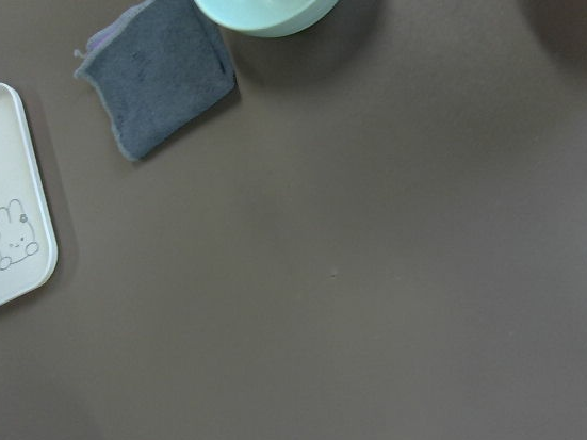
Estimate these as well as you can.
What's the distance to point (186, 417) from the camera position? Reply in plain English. Its depth is about 0.401 m.
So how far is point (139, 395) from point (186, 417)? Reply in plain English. Around 0.053 m.
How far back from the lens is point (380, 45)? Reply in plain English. 0.372 m or so.
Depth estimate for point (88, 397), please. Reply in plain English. Looks like 0.448 m.
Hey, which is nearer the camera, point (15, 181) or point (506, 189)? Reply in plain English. Looks like point (506, 189).
